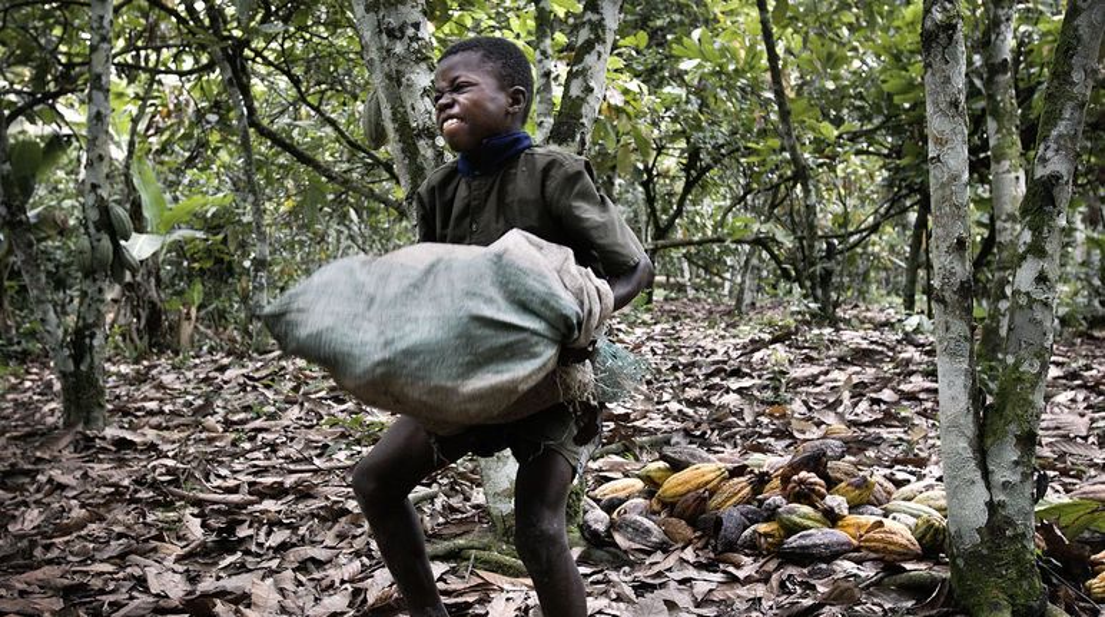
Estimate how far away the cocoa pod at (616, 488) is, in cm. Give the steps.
Opposite edges: (588, 494), (645, 486)
True span ≈ 21.8 cm
Span in the image = √((645 - 588)² + (494 - 486)²) = 58 px
Focal length ≈ 920 px
Distance = focal length · true span / span in the image = 920 · 21.8 / 58 = 345.8 cm
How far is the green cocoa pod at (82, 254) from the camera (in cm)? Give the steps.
Opposite edges: (83, 235), (84, 274)
True span ≈ 19.7 cm
Span in the image = √((84 - 83)² + (274 - 235)²) = 39 px
Distance = focal length · true span / span in the image = 920 · 19.7 / 39 = 464.7 cm
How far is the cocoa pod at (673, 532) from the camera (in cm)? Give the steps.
Opposite edges: (664, 517), (689, 543)
True span ≈ 12.5 cm
Span in the image = √((689 - 664)² + (543 - 517)²) = 36 px
Distance = focal length · true span / span in the image = 920 · 12.5 / 36 = 319.4 cm
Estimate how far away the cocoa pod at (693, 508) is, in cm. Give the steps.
Opposite edges: (679, 518), (707, 490)
True span ≈ 14.1 cm
Span in the image = √((707 - 679)² + (518 - 490)²) = 40 px
Distance = focal length · true span / span in the image = 920 · 14.1 / 40 = 324.3 cm
